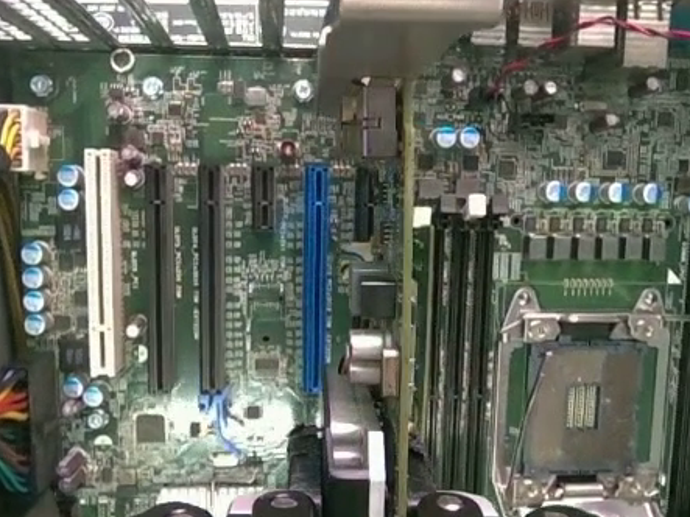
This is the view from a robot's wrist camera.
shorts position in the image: Shorts not visible
